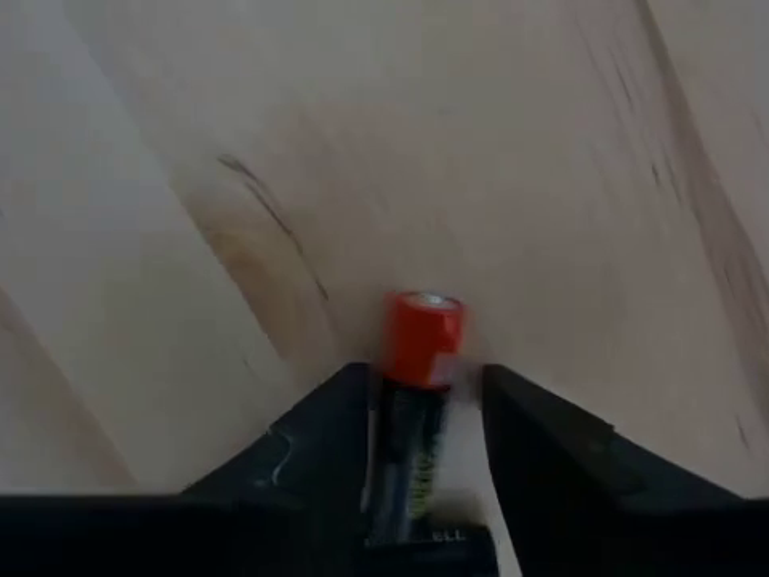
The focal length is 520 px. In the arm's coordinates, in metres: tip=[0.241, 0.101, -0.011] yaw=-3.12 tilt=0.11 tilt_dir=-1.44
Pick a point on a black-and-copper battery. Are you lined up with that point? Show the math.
Black-and-copper battery: pixel (425, 313)
Spot straight below the gripper: (423, 381)
Gap right in the picture ≈ -0.001 m
Gap up in the picture ≈ 0.017 m
Picture right, in the arm's axes = (cos(yaw), sin(yaw)) = (cos(-3.12), sin(-3.12)) = (-1.000, -0.022)
Picture up, in the arm's axes = (-sin(yaw), cos(yaw)) = (0.022, -1.000)
Move = gap right × picture right + gap up × picture up = -0.001 × (-1.000, -0.022) + 0.017 × (0.022, -1.000) = (0.001, -0.017) m
Target = tip + move = (0.241, 0.101) + (0.001, -0.017) = (0.242, 0.084) m
Length of the move = √(0.001² + (-0.017)²) = 0.017 m
Lined up (within 0.02 m)? 0.017 < 0.02, so yes
